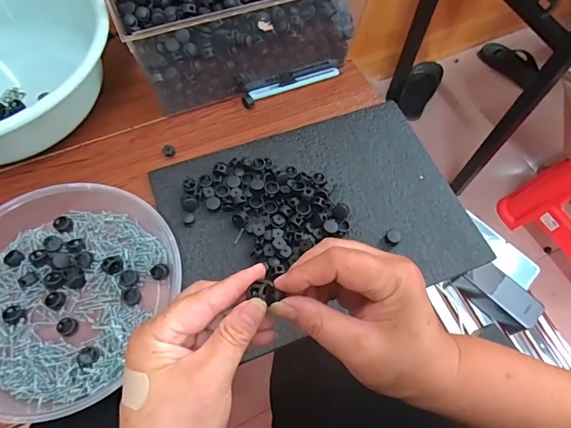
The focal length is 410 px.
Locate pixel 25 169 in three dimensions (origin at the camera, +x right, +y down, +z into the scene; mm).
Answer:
(-323, -55, 525)

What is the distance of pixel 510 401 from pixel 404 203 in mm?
276

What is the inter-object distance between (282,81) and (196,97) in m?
0.125

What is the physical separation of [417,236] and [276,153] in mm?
200

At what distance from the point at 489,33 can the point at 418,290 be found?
56.90 inches

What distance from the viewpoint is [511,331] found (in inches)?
25.27

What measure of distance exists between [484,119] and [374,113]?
2.805 feet

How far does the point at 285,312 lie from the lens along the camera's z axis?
0.806ft

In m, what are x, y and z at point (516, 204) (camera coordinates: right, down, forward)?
(0.609, -0.025, 1.064)

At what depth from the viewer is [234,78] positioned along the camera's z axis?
554 mm

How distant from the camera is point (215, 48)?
508 millimetres

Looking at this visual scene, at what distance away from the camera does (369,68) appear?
1341 mm

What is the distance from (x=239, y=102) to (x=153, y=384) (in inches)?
16.96

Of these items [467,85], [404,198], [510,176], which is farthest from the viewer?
[467,85]

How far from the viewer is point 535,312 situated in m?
0.630

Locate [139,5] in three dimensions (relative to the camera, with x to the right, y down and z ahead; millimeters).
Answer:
(-192, -274, 549)

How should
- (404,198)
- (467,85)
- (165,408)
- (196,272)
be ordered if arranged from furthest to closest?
(467,85), (404,198), (196,272), (165,408)

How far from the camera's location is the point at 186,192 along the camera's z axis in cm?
48.6

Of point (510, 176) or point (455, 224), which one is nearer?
point (455, 224)

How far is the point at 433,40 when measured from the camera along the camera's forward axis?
147.9cm

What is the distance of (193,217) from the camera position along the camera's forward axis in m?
0.473

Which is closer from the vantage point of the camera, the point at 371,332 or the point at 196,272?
the point at 371,332

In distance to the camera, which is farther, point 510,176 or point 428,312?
point 510,176
